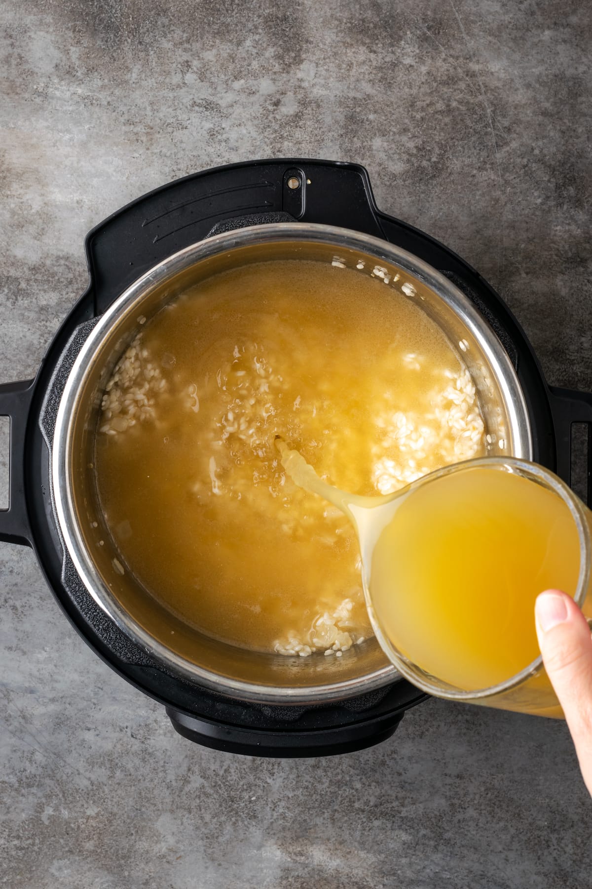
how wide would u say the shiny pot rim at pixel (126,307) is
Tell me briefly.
Looks like 22.7 cm.
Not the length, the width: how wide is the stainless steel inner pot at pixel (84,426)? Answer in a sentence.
I'd estimate 23.2 cm.
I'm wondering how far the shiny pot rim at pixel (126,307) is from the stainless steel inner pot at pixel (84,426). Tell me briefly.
Close to 6.6 cm.
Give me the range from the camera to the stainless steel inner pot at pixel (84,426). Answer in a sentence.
It's 50.2 cm away.
